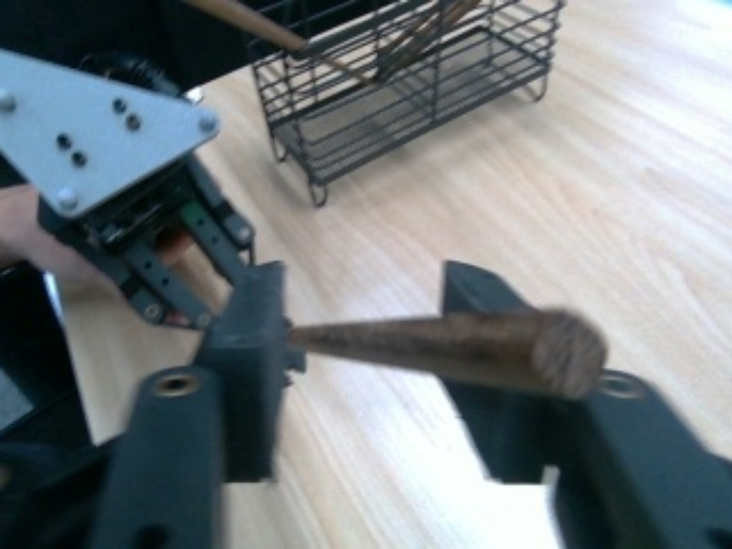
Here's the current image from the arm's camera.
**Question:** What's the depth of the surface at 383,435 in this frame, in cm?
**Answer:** about 25.4 cm

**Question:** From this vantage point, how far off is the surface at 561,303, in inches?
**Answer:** about 11.6 in

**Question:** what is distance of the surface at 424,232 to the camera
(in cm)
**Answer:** about 33.5 cm

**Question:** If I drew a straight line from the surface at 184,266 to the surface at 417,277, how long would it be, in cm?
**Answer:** about 15.6 cm

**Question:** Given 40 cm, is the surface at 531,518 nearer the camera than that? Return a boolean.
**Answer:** true

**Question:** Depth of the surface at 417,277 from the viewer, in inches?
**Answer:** about 12.3 in

